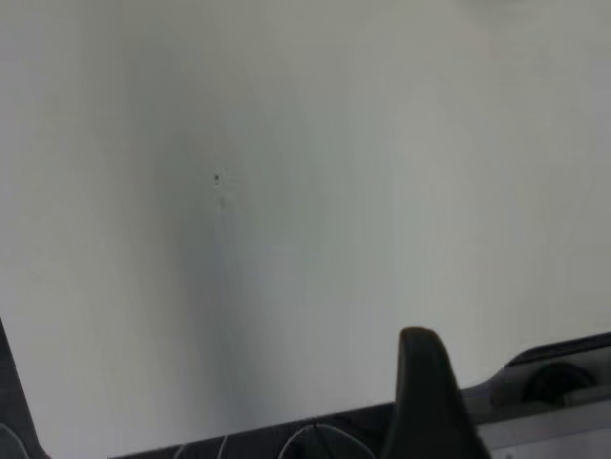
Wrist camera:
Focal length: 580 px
Depth reading at the spot at 484,331?
51.8 centimeters

How far into the scene is the spot at 351,397, counting from the camera?
53.0 centimeters

Check: the spot at 183,17 nearer than 100 centimeters to camera?
yep

So how far away from us is the spot at 263,61 in this picture?
49.2 centimeters

